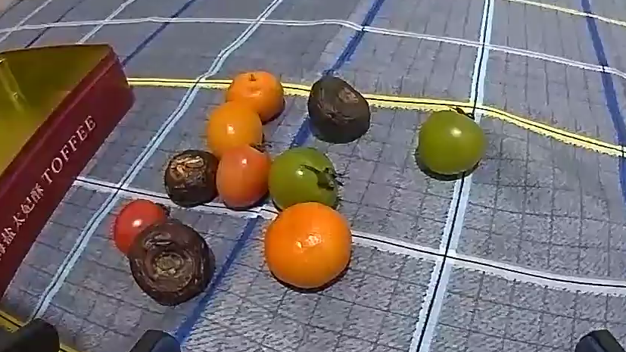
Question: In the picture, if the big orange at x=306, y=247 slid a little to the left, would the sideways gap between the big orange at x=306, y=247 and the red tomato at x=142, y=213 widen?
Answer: No

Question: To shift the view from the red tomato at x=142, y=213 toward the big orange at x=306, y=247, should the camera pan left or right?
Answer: Right

